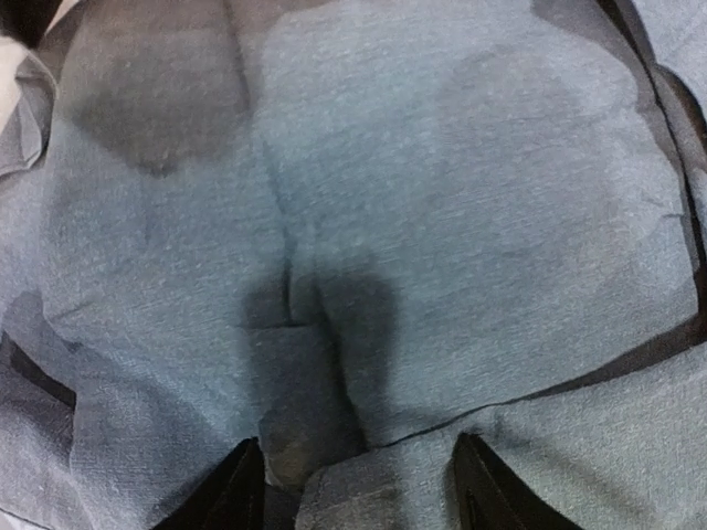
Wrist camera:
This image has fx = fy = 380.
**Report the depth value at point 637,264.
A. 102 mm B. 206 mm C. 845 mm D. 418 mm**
A.

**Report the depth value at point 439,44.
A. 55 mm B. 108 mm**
B.

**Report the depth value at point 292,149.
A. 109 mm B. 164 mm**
A.

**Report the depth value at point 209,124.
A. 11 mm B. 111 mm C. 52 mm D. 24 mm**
B.

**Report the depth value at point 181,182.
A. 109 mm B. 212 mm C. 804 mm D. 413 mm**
A.

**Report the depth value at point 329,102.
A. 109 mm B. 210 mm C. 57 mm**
A.

